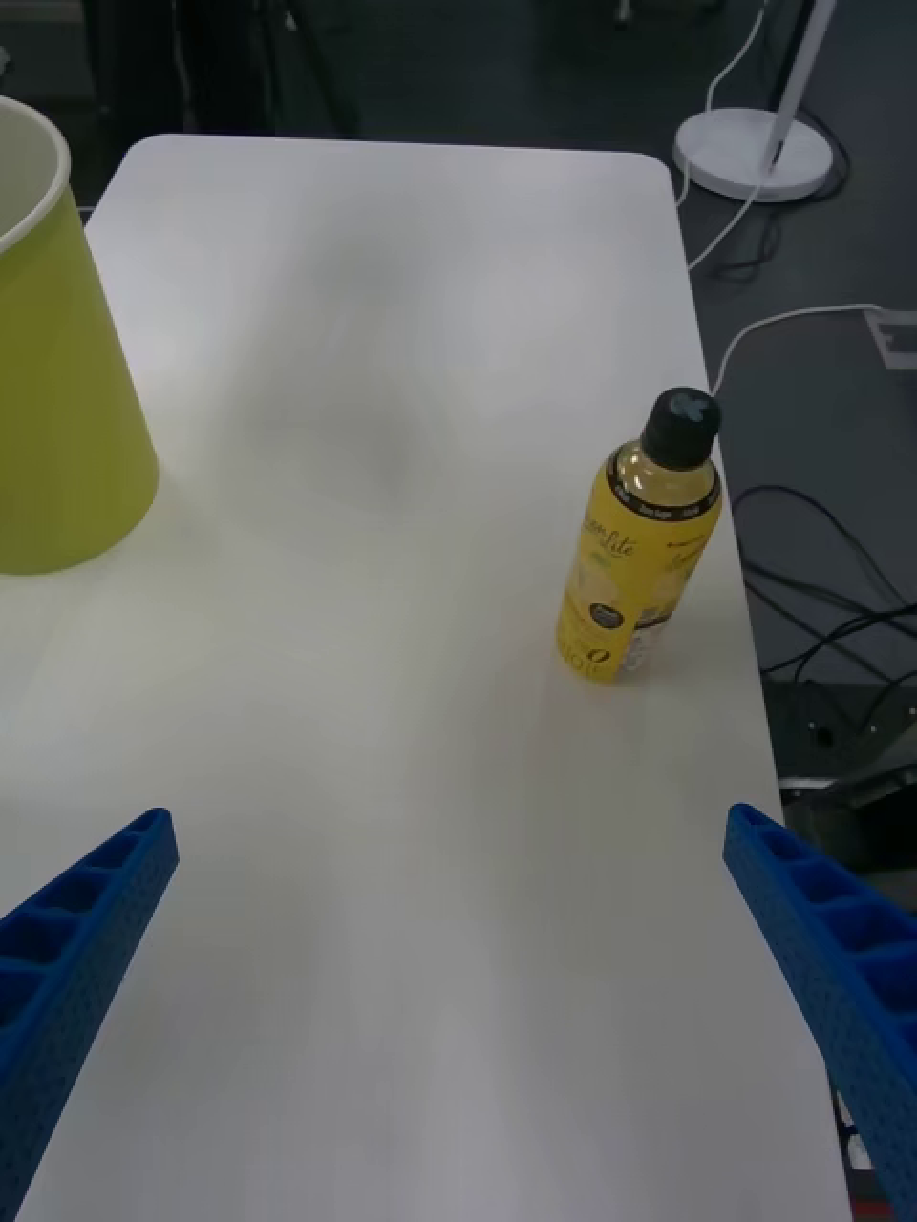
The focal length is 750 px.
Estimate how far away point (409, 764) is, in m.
0.444
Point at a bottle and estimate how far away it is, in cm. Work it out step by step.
Pixel: (639, 543)
Edges: (587, 507), (697, 560)
Apparent size = √((697 − 587)² + (560 − 507)²) = 122 px
Real size ≈ 5.8 cm
Depth = focal length × real size / apparent size = 750 × 5.8 / 122 = 35.7 cm
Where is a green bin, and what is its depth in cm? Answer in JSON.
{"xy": [58, 384], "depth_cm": 42.4}
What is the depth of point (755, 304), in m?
1.969
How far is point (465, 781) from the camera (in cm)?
43.7
